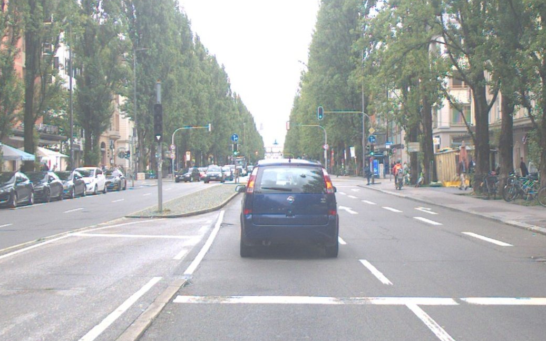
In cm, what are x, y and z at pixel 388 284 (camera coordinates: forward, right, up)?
(1097, 149, -141)

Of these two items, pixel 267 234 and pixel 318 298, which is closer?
pixel 318 298

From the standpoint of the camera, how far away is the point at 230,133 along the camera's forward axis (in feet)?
226

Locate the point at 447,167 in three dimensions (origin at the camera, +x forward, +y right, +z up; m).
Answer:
(55.20, 11.38, 0.20)

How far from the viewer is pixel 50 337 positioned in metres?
7.46

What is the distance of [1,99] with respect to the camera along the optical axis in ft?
163

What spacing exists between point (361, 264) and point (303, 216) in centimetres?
118

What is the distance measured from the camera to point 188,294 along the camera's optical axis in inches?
398

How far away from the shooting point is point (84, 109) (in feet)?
242

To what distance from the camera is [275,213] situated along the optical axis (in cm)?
1364

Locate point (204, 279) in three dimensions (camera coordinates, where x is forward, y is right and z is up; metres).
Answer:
(11.30, -0.90, -1.38)

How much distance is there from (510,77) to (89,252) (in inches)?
889

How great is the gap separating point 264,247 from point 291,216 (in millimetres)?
641

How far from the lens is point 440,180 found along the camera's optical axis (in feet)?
180

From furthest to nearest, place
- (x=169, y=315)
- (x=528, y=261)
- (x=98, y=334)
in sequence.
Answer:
(x=528, y=261) > (x=169, y=315) > (x=98, y=334)

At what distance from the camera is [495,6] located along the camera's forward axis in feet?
111

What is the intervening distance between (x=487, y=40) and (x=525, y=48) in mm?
2569

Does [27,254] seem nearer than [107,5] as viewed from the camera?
Yes

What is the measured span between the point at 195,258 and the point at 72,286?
369 cm

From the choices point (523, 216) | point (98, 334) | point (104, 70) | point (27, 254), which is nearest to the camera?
point (98, 334)

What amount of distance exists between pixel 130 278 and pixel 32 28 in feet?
151

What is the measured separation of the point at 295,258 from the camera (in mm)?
14086

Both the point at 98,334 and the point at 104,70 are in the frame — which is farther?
the point at 104,70
